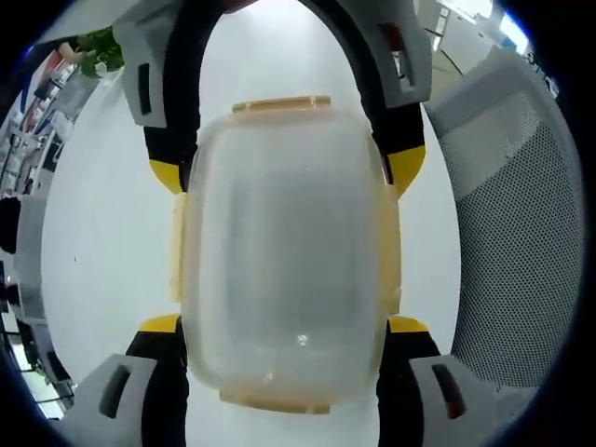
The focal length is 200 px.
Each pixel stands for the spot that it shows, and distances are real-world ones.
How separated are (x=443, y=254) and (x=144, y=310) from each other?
31.9 centimetres

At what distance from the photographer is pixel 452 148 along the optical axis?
0.17m

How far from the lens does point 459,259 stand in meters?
0.14

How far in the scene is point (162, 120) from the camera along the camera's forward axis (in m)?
0.07

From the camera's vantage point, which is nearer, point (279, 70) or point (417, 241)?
point (417, 241)

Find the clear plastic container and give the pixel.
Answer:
(284,251)

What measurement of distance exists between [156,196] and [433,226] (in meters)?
0.29

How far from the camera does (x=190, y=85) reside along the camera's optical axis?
0.06m

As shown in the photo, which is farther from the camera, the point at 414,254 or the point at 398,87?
the point at 414,254

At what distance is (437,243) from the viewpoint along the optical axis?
0.473ft

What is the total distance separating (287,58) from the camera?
21.1 cm

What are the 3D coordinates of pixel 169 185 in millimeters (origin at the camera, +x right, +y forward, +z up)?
(-75, 102, 24)

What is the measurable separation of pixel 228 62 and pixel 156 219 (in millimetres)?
265

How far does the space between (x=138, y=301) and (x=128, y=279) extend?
0.105 feet

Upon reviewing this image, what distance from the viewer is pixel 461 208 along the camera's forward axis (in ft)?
0.53

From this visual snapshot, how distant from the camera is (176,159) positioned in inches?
3.40

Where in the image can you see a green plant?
(101, 51)

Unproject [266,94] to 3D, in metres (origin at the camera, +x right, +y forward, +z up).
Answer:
(-0.030, 0.197, 0.156)

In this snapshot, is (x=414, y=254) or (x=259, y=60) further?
(x=259, y=60)
